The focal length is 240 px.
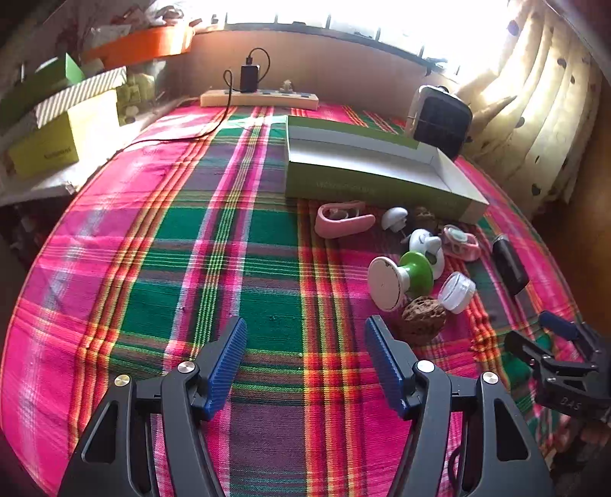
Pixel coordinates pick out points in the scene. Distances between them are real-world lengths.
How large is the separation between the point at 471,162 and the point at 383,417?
0.623 meters

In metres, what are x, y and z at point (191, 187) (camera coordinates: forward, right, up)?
(0.197, -0.108, 0.068)

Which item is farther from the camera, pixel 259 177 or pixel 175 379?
pixel 259 177

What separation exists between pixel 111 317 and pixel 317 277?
14.1 centimetres

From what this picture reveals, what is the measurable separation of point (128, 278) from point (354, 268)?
160 millimetres

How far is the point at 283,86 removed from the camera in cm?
41.6

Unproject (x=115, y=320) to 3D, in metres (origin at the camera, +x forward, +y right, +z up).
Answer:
(0.108, -0.120, -0.038)

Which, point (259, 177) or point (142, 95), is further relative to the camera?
point (142, 95)

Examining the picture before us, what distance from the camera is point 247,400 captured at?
9.9cm

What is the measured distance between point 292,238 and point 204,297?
7.6 cm

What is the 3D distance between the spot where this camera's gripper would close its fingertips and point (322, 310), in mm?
14

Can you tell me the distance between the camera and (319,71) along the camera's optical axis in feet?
1.584

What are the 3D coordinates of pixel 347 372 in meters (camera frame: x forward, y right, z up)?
(0.116, 0.023, -0.061)

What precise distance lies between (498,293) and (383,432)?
17.8 centimetres

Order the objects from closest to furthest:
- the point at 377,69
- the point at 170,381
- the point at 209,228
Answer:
1. the point at 170,381
2. the point at 209,228
3. the point at 377,69

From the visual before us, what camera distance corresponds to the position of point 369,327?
0.106m

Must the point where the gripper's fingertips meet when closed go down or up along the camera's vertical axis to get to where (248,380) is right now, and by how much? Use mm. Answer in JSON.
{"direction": "down", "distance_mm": 26}

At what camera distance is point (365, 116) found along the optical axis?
0.479 meters

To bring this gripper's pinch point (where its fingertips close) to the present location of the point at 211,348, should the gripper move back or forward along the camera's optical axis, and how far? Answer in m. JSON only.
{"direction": "back", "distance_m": 0.046}

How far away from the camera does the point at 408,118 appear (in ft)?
1.094

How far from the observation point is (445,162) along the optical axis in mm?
285

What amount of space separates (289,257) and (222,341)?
83 millimetres

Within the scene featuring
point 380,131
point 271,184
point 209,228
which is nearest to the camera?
point 209,228

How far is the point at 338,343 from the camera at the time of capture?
0.127 metres

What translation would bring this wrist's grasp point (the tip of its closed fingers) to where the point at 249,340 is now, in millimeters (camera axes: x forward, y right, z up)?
(-10, -30, -9)

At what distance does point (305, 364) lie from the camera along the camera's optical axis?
0.116 meters

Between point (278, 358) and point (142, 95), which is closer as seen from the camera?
point (278, 358)
